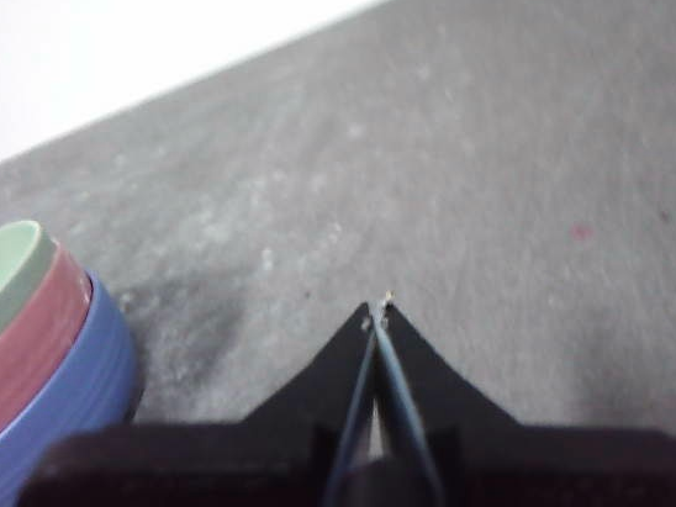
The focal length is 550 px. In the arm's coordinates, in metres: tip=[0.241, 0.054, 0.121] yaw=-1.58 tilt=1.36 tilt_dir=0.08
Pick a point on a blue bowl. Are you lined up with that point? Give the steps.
Blue bowl: pixel (88, 392)
Where the gripper would land if lowered vertically: below the image
Error right in the image: about -0.174 m
Error up in the image: about 0.073 m
Image right, in the arm's axes = (cos(yaw), sin(yaw)) = (cos(-1.58), sin(-1.58)) = (-0.009, -1.000)
Image up, in the arm's axes = (-sin(yaw), cos(yaw)) = (1.000, -0.009)
Move = error right * image right + error up * image up = -0.174 * (-0.009, -1.000) + 0.073 * (1.000, -0.009) = (0.075, 0.173) m
Goal = tip + move = (0.241, 0.054) + (0.075, 0.173) = (0.316, 0.227) m
Length of the move = sqrt(0.075^2 + 0.173^2) = 0.189 m
Lined up (within 0.02 m)? 0.189 >= 0.02, so no
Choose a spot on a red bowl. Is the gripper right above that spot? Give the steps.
Red bowl: pixel (19, 362)
Where the gripper would land if lowered vertically: below the image
Error right in the image: about -0.177 m
Error up in the image: about 0.064 m
Image right, in the arm's axes = (cos(yaw), sin(yaw)) = (cos(-1.58), sin(-1.58)) = (-0.009, -1.000)
Image up, in the arm's axes = (-sin(yaw), cos(yaw)) = (1.000, -0.009)
Move = error right * image right + error up * image up = -0.177 * (-0.009, -1.000) + 0.064 * (1.000, -0.009) = (0.066, 0.176) m
Goal = tip + move = (0.241, 0.054) + (0.066, 0.176) = (0.307, 0.230) m
Length of the move = sqrt(0.066^2 + 0.176^2) = 0.188 m
Lined up (within 0.02 m)? 0.188 >= 0.02, so no
